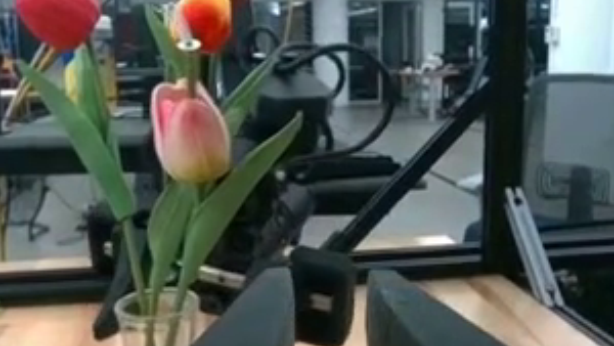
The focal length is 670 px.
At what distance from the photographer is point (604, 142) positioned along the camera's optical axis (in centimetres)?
265.6

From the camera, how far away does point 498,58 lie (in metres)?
0.762

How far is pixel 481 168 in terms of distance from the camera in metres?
0.844

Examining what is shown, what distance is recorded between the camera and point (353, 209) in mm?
1047

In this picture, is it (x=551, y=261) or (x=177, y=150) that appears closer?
(x=177, y=150)

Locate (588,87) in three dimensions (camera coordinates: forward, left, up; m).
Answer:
(2.684, -1.110, 0.340)

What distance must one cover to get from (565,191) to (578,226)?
1.850 meters

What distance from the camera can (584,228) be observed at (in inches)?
35.96

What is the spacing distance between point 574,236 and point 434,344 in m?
0.876

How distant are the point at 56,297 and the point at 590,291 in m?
0.641

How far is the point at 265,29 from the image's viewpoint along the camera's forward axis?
0.610m

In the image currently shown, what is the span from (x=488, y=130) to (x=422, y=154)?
0.080 metres

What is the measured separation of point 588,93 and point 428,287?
218.7 centimetres

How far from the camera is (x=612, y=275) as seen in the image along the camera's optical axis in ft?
2.744

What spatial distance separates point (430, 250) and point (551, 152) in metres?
2.043

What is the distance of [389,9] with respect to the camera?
437.7 centimetres

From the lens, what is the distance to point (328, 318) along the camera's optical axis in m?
0.415

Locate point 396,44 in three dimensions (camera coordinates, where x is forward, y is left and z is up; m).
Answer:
(4.404, -0.576, 0.845)

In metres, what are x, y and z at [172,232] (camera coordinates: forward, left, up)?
(0.348, 0.072, -0.032)
